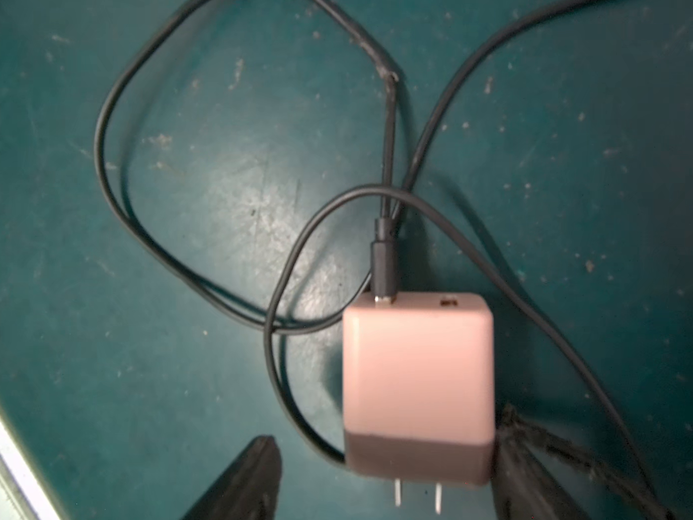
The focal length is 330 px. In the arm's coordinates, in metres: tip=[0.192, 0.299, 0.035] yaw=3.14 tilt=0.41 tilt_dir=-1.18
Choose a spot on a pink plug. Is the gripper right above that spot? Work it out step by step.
Pink plug: pixel (415, 384)
Where the gripper would land: (378, 458)
Offset right in the picture: about 0.011 m
Offset up in the picture: about 0.024 m
Picture right, in the arm's axes = (cos(yaw), sin(yaw)) = (cos(3.14), sin(3.14)) = (-1.000, 0.002)
Picture up, in the arm's axes = (-sin(yaw), cos(yaw)) = (-0.002, -1.000)
Move = offset right * picture right + offset up * picture up = 0.011 * (-1.000, 0.002) + 0.024 * (-0.002, -1.000) = (-0.011, -0.024) m
Target = tip + move = (0.192, 0.299) + (-0.011, -0.024) = (0.181, 0.275) m
Distance to move = sqrt((-0.011)^2 + (-0.024)^2) = 0.026 m
Lined up (within 0.02 m)? 0.026 >= 0.02, so no
